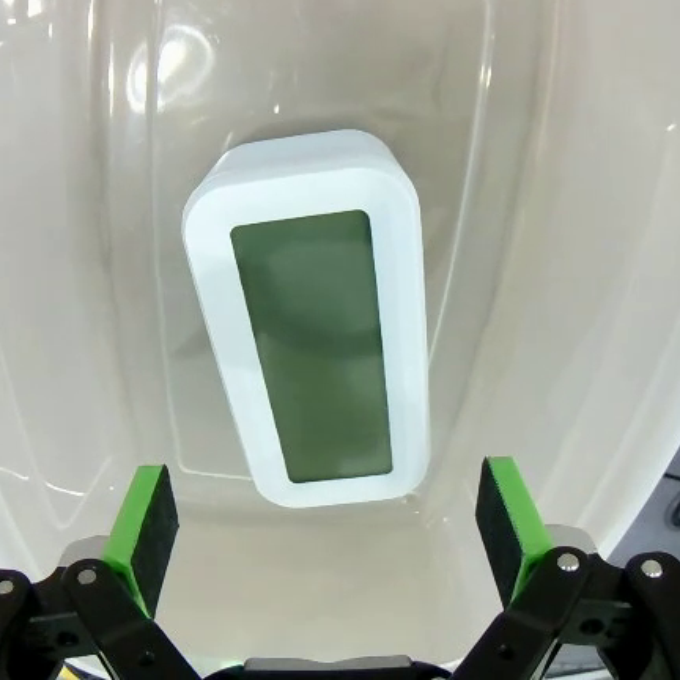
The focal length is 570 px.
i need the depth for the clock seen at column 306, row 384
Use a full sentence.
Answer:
The clock seen at column 306, row 384 appears at a camera distance of 19.2cm.
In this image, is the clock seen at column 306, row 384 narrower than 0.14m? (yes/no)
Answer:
Yes
